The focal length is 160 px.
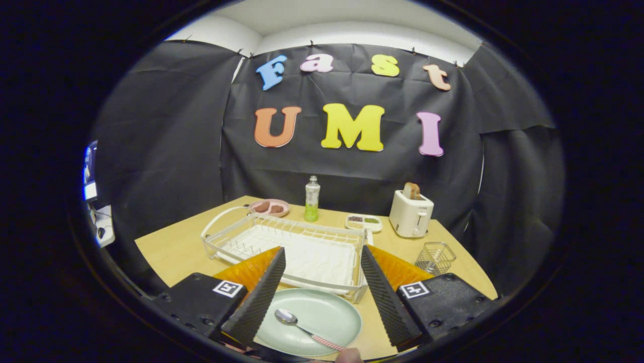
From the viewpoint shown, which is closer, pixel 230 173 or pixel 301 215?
pixel 301 215

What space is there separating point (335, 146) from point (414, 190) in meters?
0.50

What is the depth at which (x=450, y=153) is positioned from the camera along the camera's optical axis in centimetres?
75.4

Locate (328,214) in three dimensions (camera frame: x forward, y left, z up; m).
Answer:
(0.793, -0.011, -0.158)

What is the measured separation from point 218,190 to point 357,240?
946 mm

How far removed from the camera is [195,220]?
0.50m

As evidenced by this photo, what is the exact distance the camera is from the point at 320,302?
22.7cm

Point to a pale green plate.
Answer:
(322, 315)

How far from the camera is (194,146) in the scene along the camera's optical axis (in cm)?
68.9

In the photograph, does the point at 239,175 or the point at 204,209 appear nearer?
the point at 204,209

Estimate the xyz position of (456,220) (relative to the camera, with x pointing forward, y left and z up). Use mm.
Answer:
(788, -860, -258)

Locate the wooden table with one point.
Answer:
(170, 247)

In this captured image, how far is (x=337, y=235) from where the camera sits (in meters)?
0.54

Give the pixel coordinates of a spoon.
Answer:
[301, 326]

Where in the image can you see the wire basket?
[435, 257]

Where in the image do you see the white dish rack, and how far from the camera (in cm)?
(301, 249), 43.1 cm

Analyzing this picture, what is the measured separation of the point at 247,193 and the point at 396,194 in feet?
2.97

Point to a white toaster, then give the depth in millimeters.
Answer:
(410, 212), 532 millimeters

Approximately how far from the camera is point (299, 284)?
0.27 meters

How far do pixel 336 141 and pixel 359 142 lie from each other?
0.13 m

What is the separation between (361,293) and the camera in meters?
0.22

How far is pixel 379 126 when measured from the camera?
82.1 cm
